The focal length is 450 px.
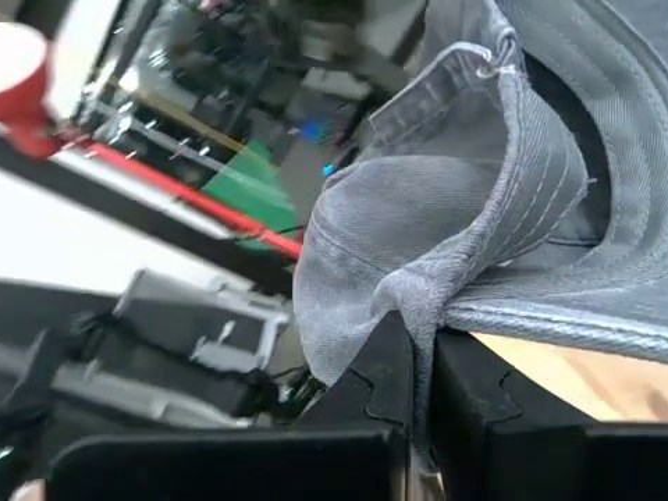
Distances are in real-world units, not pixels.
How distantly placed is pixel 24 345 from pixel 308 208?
7.255 feet

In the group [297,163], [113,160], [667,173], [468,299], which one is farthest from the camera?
[297,163]

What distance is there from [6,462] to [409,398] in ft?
2.23

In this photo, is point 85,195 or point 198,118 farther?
point 198,118

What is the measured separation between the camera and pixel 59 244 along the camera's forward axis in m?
2.72

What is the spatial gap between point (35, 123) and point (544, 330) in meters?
0.63

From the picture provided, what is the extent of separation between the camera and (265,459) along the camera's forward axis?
0.117 feet

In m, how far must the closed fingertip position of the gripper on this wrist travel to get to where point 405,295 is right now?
0.02

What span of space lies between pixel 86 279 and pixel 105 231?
0.998 feet

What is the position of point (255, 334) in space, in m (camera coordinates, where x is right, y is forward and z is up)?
(-0.367, 2.187, -0.401)

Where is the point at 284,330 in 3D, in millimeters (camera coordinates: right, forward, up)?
(-241, 2297, -402)

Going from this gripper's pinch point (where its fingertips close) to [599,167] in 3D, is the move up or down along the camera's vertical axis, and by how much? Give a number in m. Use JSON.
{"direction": "up", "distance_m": 0.050}

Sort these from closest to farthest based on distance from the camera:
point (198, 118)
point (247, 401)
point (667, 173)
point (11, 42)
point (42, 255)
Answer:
point (667, 173) < point (11, 42) < point (247, 401) < point (42, 255) < point (198, 118)

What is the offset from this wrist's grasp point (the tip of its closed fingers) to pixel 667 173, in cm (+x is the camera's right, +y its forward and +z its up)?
(10.3, 4.7, 4.7)

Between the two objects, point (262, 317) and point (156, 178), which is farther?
point (262, 317)

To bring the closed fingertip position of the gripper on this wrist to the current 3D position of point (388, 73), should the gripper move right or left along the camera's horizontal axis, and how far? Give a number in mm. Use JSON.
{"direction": "right", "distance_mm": 61}

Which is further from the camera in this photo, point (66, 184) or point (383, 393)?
point (66, 184)

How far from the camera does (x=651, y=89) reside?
0.532ft

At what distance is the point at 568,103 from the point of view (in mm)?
170

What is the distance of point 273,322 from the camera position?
87.85 inches

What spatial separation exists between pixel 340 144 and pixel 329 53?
898mm

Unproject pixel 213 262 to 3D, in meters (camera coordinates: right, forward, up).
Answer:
(-0.185, 0.724, -0.018)

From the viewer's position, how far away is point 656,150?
15.8 centimetres

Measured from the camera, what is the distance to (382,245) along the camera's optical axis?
0.14 metres

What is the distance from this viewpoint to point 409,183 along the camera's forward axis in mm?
140

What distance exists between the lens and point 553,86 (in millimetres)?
173

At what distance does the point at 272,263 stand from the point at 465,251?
2.181ft
